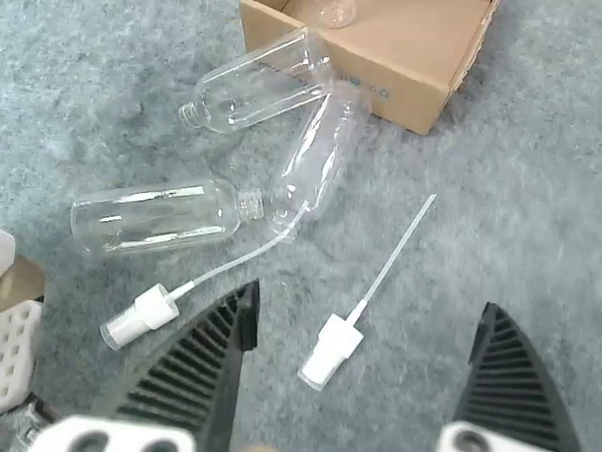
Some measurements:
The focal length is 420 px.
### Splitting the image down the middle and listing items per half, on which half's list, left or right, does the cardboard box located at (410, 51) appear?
right

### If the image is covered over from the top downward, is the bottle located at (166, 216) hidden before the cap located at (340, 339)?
yes

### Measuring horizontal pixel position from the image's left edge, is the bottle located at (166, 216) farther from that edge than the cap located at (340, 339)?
no

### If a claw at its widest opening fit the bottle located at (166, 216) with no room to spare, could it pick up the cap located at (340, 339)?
yes

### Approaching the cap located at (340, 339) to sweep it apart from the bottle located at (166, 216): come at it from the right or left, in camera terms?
left

